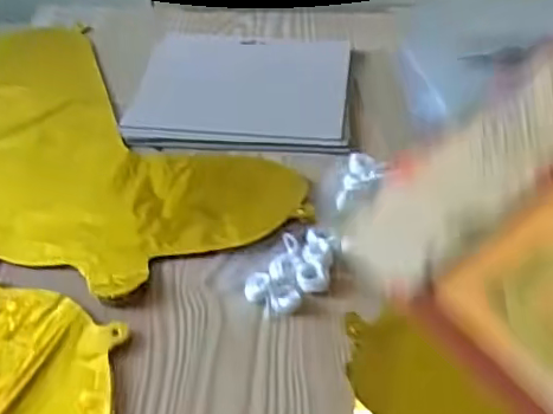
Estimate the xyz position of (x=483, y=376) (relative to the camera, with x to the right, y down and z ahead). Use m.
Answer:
(0.073, 0.060, 0.238)

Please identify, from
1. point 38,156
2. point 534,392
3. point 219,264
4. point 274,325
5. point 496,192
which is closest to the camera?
point 534,392

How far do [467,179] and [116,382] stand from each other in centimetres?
23.7

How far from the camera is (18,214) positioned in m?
0.51

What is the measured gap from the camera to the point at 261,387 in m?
0.39

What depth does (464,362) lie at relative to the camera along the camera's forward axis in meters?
0.24

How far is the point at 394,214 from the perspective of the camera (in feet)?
0.91

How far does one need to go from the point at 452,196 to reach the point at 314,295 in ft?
0.59

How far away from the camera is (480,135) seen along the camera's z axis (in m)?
0.29

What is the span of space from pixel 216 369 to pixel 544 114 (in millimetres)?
234

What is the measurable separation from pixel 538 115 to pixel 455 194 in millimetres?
51

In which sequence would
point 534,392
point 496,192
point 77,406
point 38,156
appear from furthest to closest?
point 38,156
point 77,406
point 496,192
point 534,392

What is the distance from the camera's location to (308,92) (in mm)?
624

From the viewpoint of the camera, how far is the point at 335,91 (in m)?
0.62

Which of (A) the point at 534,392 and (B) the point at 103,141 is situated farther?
(B) the point at 103,141

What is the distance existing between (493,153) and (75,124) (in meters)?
0.43

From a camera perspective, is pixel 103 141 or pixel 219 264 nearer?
pixel 219 264

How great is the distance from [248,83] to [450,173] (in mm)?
393

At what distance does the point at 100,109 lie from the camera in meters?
0.63

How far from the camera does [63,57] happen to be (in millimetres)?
702

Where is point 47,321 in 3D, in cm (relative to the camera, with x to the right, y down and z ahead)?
(-14.8, 7.4, 42.4)

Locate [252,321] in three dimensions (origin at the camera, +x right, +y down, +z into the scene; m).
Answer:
(-0.015, 0.074, 0.429)

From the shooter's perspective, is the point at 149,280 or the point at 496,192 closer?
the point at 496,192
